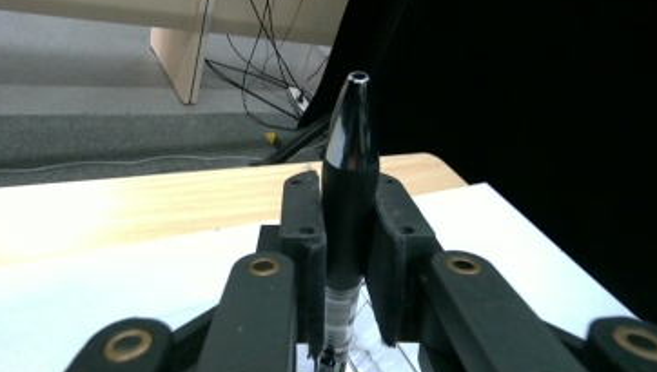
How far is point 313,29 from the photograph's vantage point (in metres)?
1.767

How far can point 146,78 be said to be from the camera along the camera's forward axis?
1.724m

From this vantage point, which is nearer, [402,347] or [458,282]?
[458,282]

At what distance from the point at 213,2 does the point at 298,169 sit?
1.247m

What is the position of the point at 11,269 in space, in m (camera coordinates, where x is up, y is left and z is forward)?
(-0.054, 0.204, 0.242)

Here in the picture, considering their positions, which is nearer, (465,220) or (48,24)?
(465,220)

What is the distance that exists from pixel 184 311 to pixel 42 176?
115.2 cm

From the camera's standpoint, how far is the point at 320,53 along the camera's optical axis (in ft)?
6.646

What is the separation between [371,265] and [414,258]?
19 mm

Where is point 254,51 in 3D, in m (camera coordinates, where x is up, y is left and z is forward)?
(0.714, 0.391, 2.056)

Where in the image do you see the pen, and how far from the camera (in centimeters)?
(349, 156), 8.5 centimeters

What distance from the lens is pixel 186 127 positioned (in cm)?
156.4

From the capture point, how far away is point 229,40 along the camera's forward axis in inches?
80.62

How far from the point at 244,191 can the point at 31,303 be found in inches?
8.38

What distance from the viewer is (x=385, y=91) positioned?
136.8 centimetres

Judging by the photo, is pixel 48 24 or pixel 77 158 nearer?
pixel 77 158

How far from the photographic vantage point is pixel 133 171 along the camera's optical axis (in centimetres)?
128.1

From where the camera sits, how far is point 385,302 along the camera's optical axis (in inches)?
3.33
